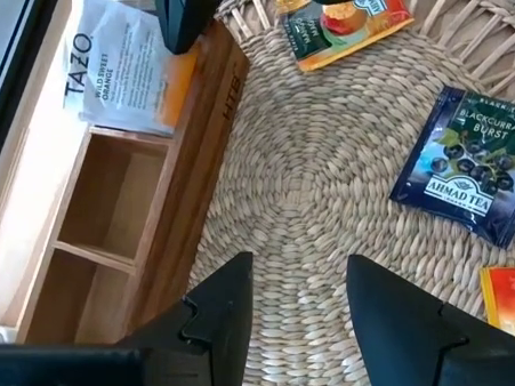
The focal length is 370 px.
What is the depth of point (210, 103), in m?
0.231
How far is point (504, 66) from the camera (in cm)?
20.8
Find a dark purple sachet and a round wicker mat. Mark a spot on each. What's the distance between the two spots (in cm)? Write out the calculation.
Dark purple sachet: pixel (482, 166), depth ≈ 19.3 cm
Round wicker mat: pixel (318, 195), depth ≈ 22.7 cm
Difference across the image ≈ 8.4 cm
Depth difference = 22.7 - 19.3 = 3.4 cm
Total distance = √(difference across the image² + depth difference²) = √(8.4² + 3.4²) = 9.1 cm
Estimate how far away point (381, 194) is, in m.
0.214
